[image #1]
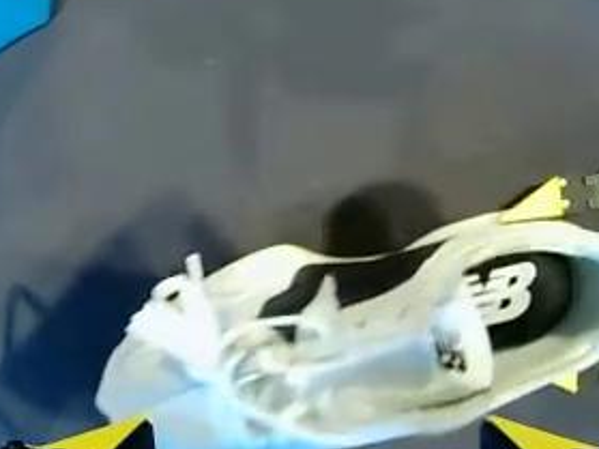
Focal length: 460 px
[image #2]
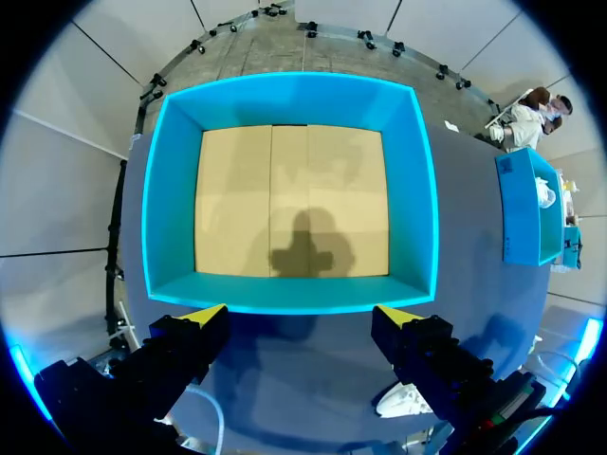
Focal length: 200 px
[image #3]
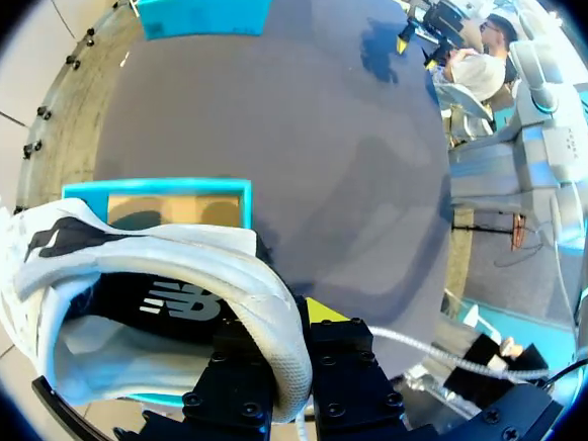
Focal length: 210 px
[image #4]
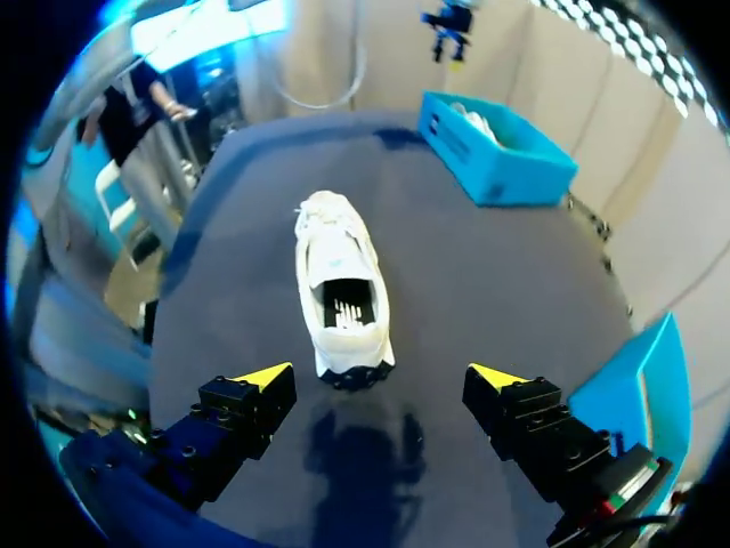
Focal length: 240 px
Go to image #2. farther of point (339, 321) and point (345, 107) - point (339, 321)
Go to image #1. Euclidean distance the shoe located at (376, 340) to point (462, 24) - 21.9 cm
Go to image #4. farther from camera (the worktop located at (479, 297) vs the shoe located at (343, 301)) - the worktop
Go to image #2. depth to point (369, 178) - 34.2 cm
